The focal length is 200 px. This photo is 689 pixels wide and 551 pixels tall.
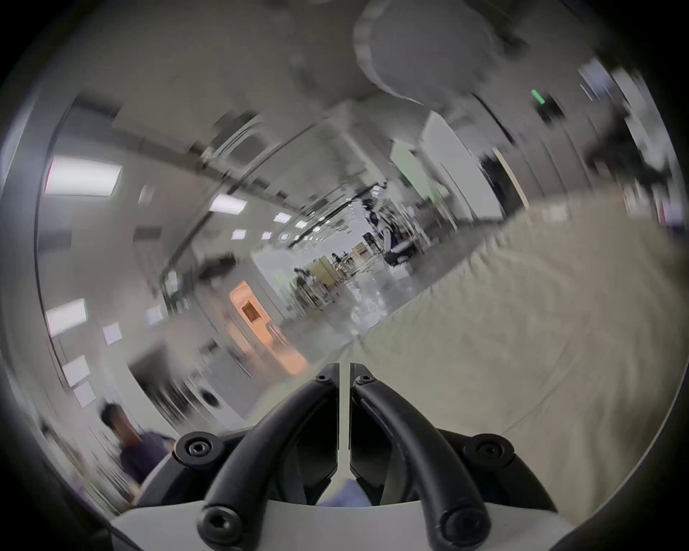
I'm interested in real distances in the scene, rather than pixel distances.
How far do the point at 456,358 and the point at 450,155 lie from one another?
9.931 feet

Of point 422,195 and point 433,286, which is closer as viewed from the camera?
point 433,286

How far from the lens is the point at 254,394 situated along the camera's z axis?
2.180m

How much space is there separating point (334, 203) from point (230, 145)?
3468mm

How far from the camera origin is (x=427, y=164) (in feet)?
10.468

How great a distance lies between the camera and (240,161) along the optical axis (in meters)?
2.918

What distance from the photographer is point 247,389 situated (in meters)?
2.145

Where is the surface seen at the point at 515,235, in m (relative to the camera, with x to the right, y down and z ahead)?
(0.694, -0.164, 0.630)

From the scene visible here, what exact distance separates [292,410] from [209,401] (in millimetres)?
2769

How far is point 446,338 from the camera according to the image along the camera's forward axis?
0.506 meters

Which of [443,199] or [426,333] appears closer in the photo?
[426,333]

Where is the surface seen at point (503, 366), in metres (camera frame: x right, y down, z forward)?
(0.306, 0.175, 0.292)

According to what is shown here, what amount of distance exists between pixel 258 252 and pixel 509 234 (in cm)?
569.3

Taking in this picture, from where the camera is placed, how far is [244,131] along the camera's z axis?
7.855 feet

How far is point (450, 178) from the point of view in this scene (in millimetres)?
2854

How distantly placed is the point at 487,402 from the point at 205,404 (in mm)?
2862

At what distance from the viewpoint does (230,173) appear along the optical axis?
9.851 feet

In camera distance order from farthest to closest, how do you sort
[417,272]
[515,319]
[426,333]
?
1. [417,272]
2. [426,333]
3. [515,319]

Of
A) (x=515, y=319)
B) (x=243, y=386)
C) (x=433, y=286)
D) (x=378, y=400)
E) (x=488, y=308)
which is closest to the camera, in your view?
(x=378, y=400)

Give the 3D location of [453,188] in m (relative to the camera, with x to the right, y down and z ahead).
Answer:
(1.872, -1.521, 2.999)

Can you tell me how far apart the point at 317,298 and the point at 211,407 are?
4.011 metres

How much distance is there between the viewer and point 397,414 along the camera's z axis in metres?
0.062
